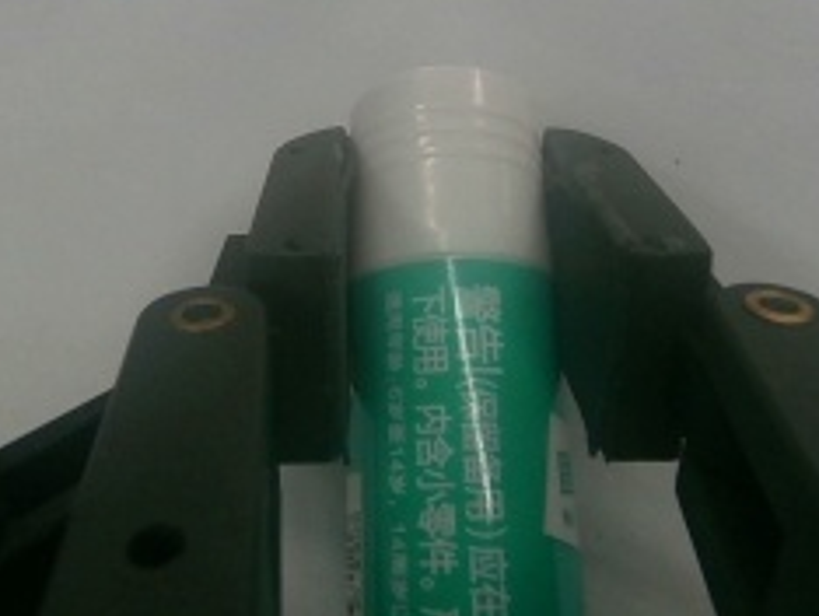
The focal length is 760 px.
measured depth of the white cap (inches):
3.7
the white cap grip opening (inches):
0.9
